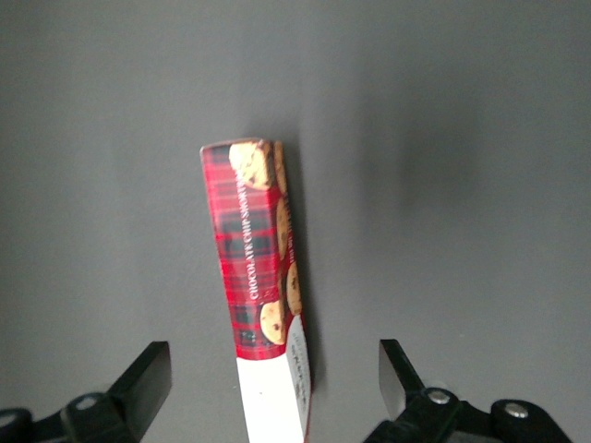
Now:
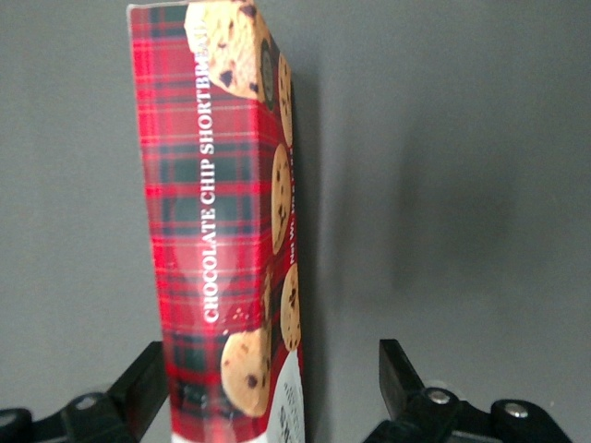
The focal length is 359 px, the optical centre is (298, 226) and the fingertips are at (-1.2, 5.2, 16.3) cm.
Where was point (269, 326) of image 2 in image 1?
[282, 300]
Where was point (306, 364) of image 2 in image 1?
[306, 323]
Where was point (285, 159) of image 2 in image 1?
[283, 203]
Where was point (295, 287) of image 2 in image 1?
[295, 276]
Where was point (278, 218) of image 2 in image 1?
[282, 240]
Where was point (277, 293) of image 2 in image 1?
[284, 282]
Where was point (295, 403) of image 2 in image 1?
[300, 345]
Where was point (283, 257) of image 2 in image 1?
[286, 259]
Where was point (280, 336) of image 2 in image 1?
[288, 306]
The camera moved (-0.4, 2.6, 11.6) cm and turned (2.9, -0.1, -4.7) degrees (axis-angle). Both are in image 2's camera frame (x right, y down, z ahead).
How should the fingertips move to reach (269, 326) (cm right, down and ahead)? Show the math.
Same point in image 1: (282, 300)
Lens distortion: small
Corrected for the turn = (282, 300) rotated by (-2.9, 0.1, 4.7) degrees = (276, 318)
Shift in y = 318 - 326 = -8 px, too small to triangulate
Depth ≈ 13.6 cm
Right of the camera = (x - centre x) · depth / focal length = (269 - 298) · 13.6 / 359 = -1.1 cm
Down from the camera = (y - centre y) · depth / focal length = (326 - 226) · 13.6 / 359 = 3.8 cm
From the fingertips = (right, down, depth) - fingertips = (-1.1, 3.8, 13.6) - (-1.2, 5.2, 16.3) = (0.1, -1.4, -2.7) cm
Is that point where the fingertips would close? no
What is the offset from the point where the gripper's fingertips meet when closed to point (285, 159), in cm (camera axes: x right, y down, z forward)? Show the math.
Same point in image 1: (283, 203)
Lens distortion: small
Corrected for the turn = (283, 203) rotated by (-2.9, 0.1, 4.7) degrees = (285, 220)
Shift in y = 220 - 159 = 61 px
Pixels from centre = 220 - 226 = -6 px
Depth = (focal length · move down - pixels from centre · move ahead) / shift = (359 · 2.6 - (-6) · 11.6) / 61 = (933.4 - (-69.6)) / 61 = 1003 / 61 = 16.4 cm
Right of the camera = (x - centre x) · depth / focal length = (285 - 298) · 16.4 / 359 = -0.6 cm
Down from the camera = (y - centre y) · depth / focal length = (159 - 226) · 16.4 / 359 = -3.1 cm
From the fingertips = (right, down, depth) - fingertips = (-0.6, -3.1, 16.4) - (-1.2, 5.2, 16.3) = (0.6, -8.3, 0.1) cm
Is that point where the fingertips would close? no
